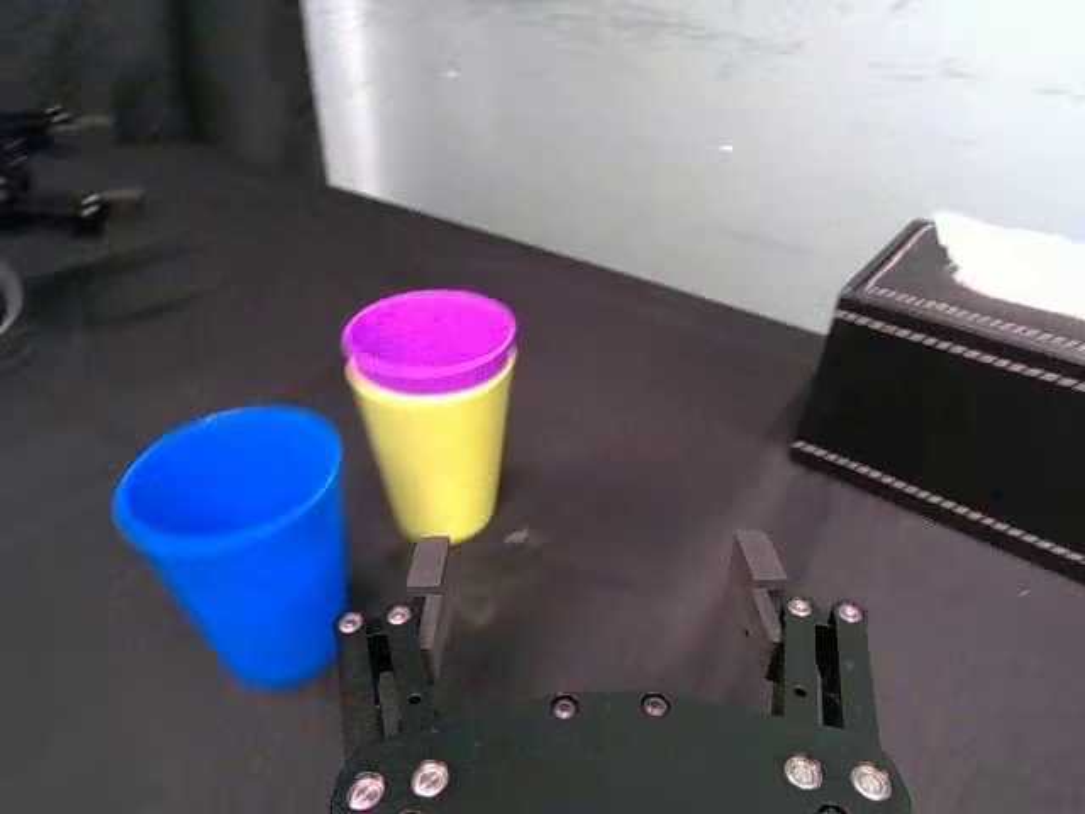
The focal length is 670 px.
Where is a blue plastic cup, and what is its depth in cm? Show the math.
Pixel: (231, 507)
Endpoints: (224, 412), (236, 673)
Size in pixels = √((236 − 224)² + (673 − 412)²) = 261 px
Physical size ≈ 8.9 cm
Distance = focal length × physical size / size in pixels = 670 × 8.9 / 261 = 22.8 cm
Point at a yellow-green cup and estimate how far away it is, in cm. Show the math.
Pixel: (404, 389)
Endpoints: (361, 416), (506, 416)
Size in pixels = 506 − 361 = 145 px
Physical size ≈ 5.4 cm
Distance = focal length × physical size / size in pixels = 670 × 5.4 / 145 = 25.0 cm
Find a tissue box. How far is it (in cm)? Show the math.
Pixel: (946, 402)
Endpoints: (928, 516), (1017, 305)
Size in pixels = √((1017 − 928)² + (516 − 305)²) = 229 px
Physical size ≈ 9.9 cm
Distance = focal length × physical size / size in pixels = 670 × 9.9 / 229 = 29.0 cm
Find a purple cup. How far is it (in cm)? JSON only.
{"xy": [428, 343], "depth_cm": 28.5}
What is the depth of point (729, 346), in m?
0.435
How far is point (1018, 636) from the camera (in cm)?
25.7
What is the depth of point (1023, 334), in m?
0.257
